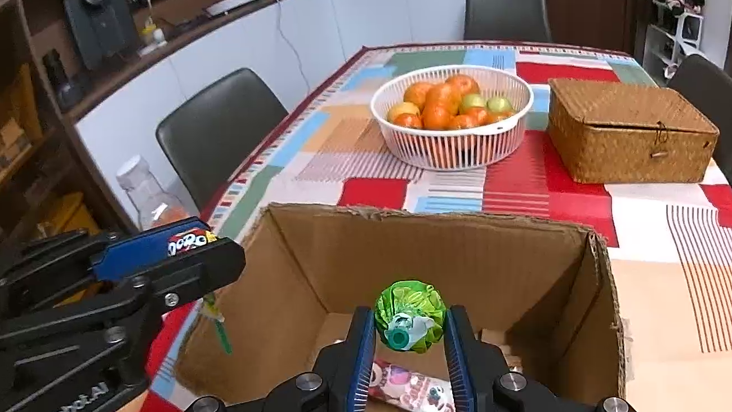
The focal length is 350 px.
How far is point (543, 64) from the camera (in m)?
0.778
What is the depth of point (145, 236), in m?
0.118
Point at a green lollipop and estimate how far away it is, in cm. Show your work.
Location: (409, 311)
Opposite edges: (374, 311), (444, 320)
Apparent size = √((444 − 374)² + (320 − 311)²) = 71 px
Actual size ≈ 2.3 cm
Distance from the camera = focal length × actual size ÷ apparent size = 350 × 2.3 ÷ 71 = 11.3 cm
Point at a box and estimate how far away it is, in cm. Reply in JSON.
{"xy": [612, 133], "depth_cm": 37.6}
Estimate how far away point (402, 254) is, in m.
0.241
